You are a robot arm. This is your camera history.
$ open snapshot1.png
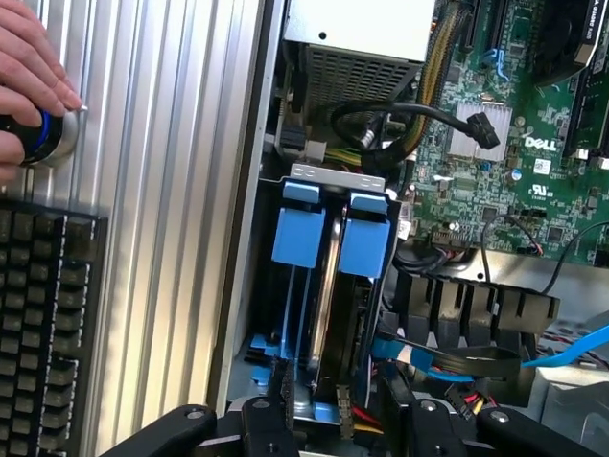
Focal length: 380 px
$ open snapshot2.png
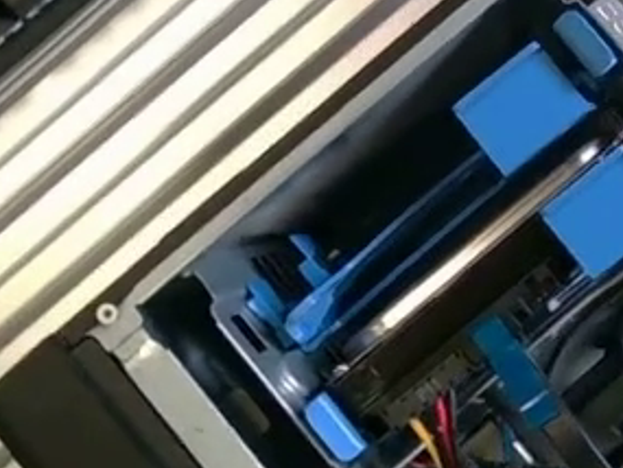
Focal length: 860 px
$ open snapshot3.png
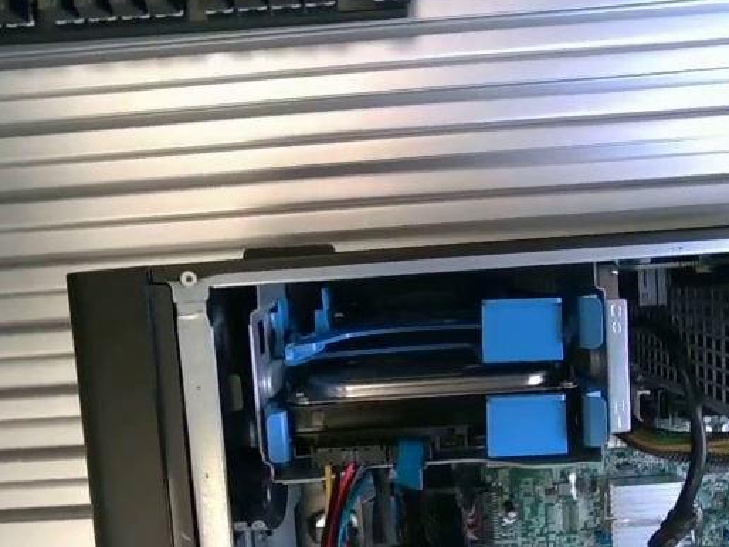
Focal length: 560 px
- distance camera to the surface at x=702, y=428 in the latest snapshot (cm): 22.1
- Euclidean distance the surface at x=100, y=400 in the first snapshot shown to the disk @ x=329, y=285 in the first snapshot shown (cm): 29.4
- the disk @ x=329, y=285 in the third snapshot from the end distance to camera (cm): 18.7
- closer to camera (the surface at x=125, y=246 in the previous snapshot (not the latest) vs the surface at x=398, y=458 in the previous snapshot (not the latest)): surface at x=398, y=458 in the previous snapshot (not the latest)
